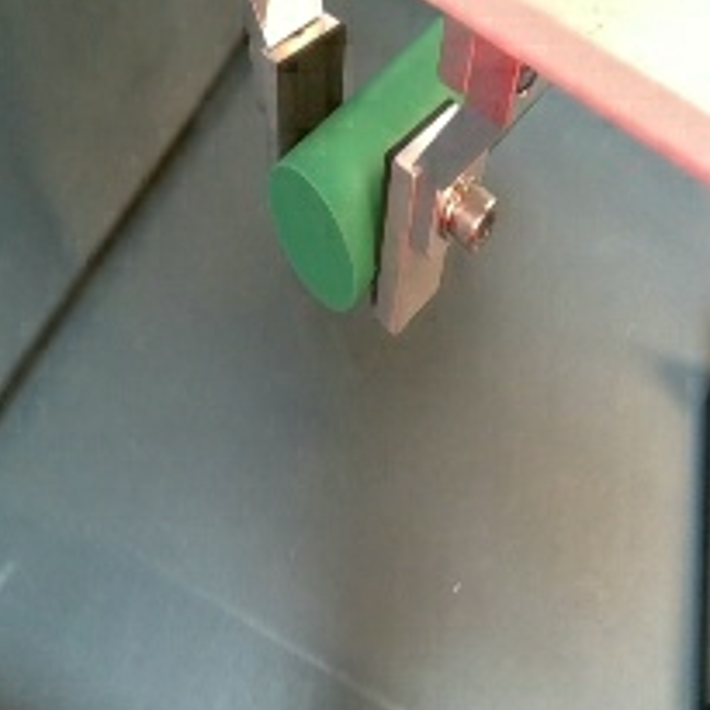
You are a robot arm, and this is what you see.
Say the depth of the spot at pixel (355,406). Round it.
About 7 inches from the camera.

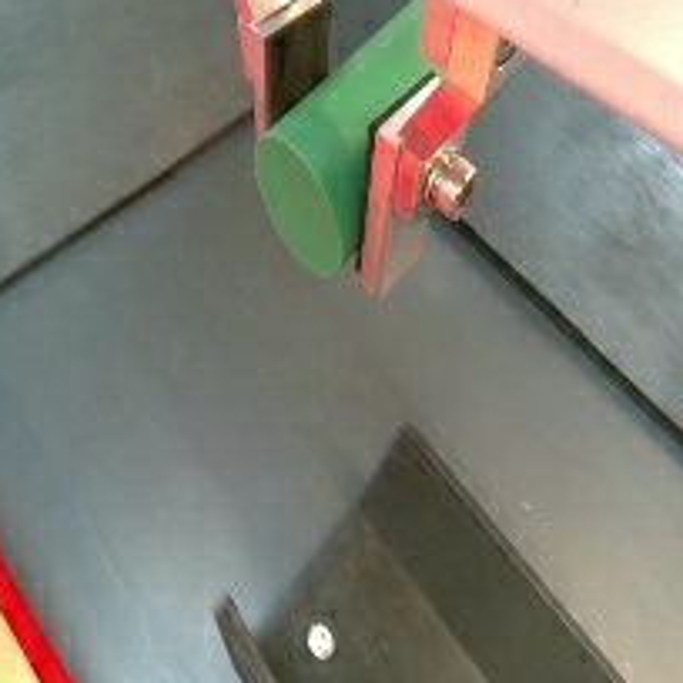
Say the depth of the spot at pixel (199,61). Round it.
About 13 inches from the camera.

